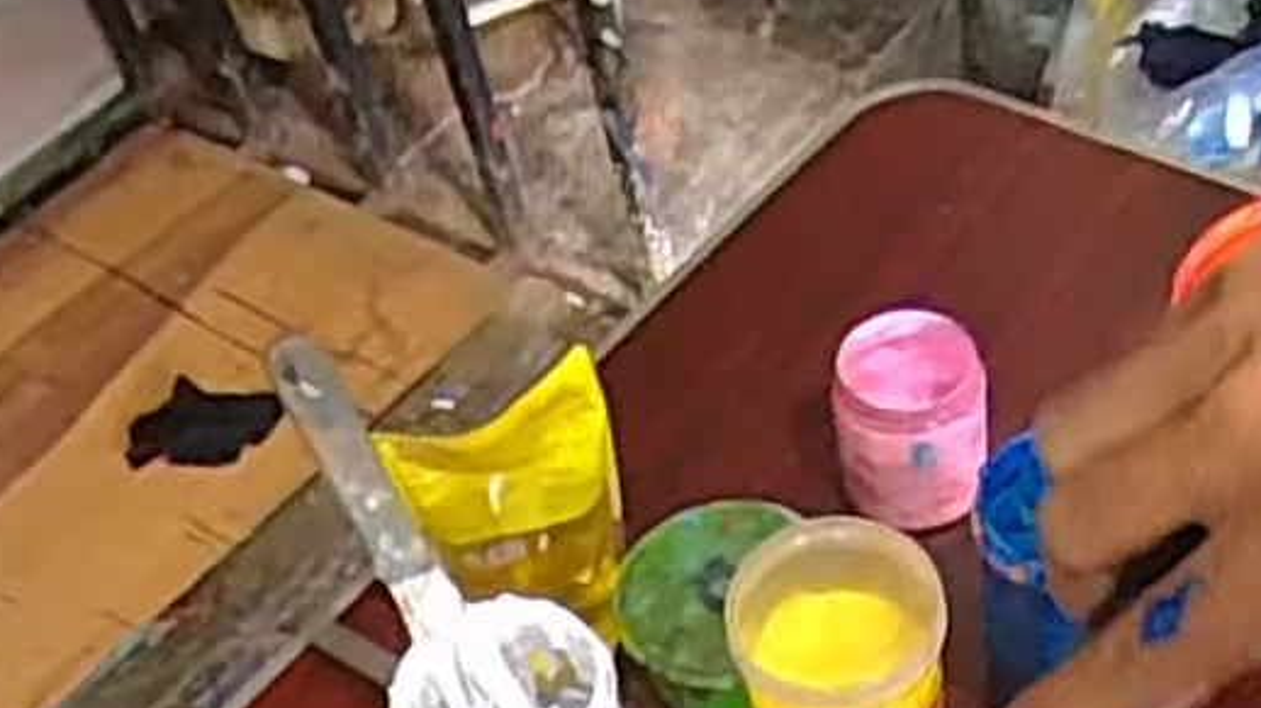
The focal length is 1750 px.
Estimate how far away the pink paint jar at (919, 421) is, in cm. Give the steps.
Edge pixels: (912, 308), (914, 536)
Real size ~ 13.1 cm
Size in the image = sqrt((914 - 912)**2 + (536 - 308)**2) = 228 px
Depth = focal length * real size / size in the image = 1750 * 13.1 / 228 = 100.5 cm
